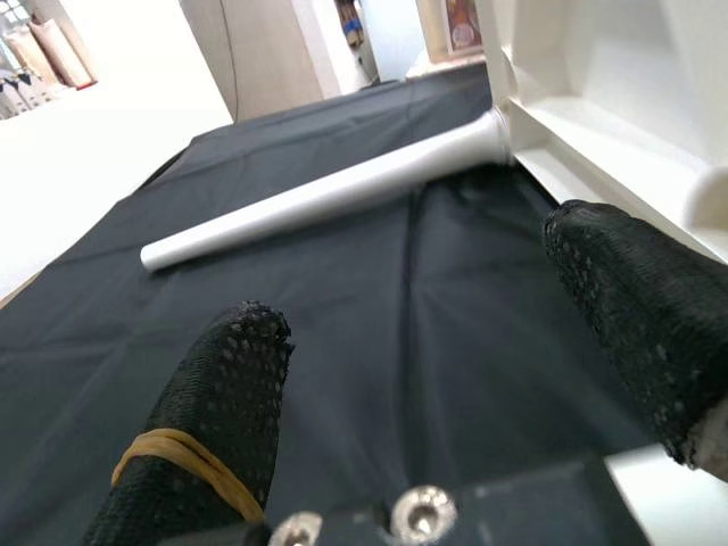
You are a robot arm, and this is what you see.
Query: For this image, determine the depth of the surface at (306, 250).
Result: 37.9cm.
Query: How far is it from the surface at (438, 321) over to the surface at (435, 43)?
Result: 73.0cm.
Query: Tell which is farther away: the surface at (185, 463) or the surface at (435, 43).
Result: The surface at (435, 43).
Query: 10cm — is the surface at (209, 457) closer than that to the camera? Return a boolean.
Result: True
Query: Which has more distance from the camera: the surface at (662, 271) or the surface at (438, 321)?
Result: The surface at (438, 321).
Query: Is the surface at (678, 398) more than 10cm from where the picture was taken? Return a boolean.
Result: False
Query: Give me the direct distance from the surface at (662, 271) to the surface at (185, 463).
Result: 7.4cm.
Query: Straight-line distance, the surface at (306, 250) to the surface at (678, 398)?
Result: 33.0cm.
